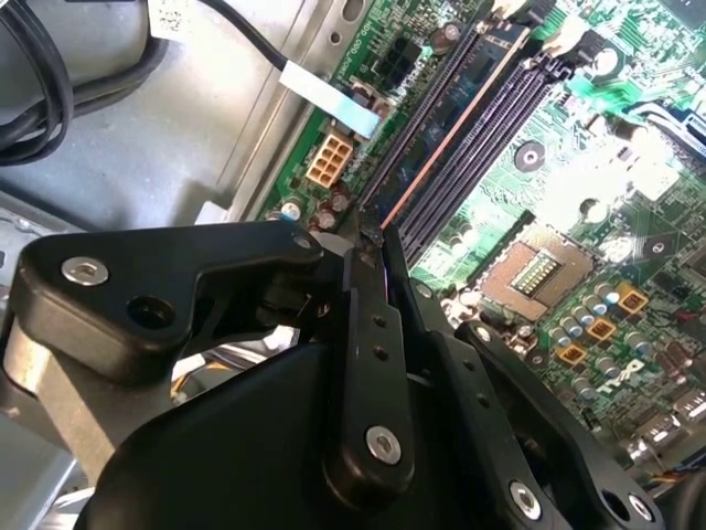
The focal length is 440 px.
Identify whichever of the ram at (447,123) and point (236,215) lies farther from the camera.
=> That's point (236,215).
